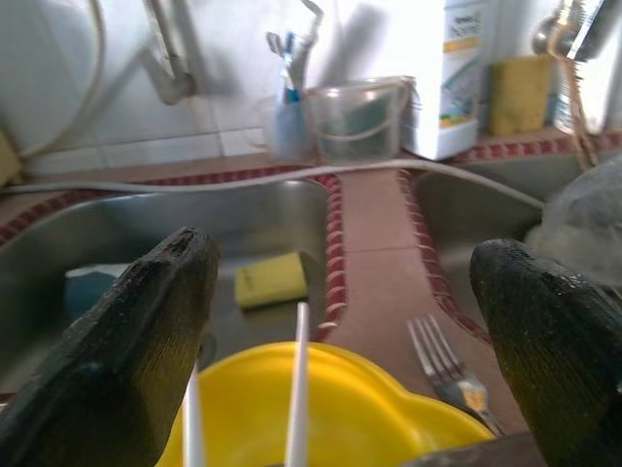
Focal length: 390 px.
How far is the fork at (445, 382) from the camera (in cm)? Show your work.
Actual span: about 2.2 cm
Edge pixels: (435, 391), (466, 368)
Span in pixels = sqrt((466 - 435)^2 + (391 - 368)^2) = 39 px
Depth = focal length * actual span / span in pixels = 390 * 2.2 / 39 = 22.0 cm
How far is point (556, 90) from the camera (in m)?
0.489
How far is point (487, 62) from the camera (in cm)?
49.8
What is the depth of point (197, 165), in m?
0.565
